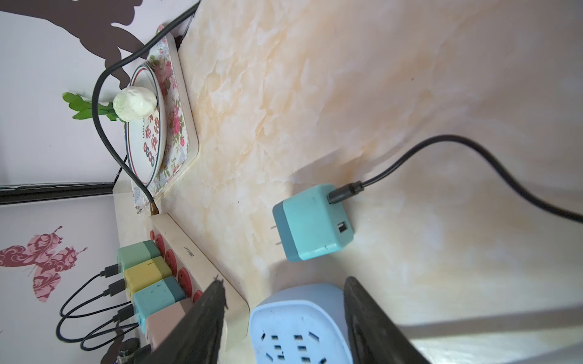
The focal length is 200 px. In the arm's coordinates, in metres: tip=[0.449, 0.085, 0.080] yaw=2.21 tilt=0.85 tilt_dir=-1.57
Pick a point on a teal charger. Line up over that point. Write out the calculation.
Teal charger: at (312, 221)
Going straight down, the gripper lands at: (350, 251)
Error right in the picture ~ -0.014 m
Error up in the picture ~ 0.022 m
Picture right, in the arm's axes = (cos(yaw), sin(yaw)) = (cos(2.21), sin(2.21)) = (-0.597, 0.803)
Picture up, in the arm's axes = (-sin(yaw), cos(yaw)) = (-0.803, -0.597)
Move = error right * picture right + error up * picture up = -0.014 * (-0.597, 0.803) + 0.022 * (-0.803, -0.597) = (-0.009, -0.024) m
Goal = tip + move = (0.449, 0.085) + (-0.009, -0.024) = (0.440, 0.061) m
Distance to move = sqrt((-0.009)**2 + (-0.024)**2) = 0.026 m
Lined up to begin with (within 0.02 m)? 0.026 >= 0.02, so no
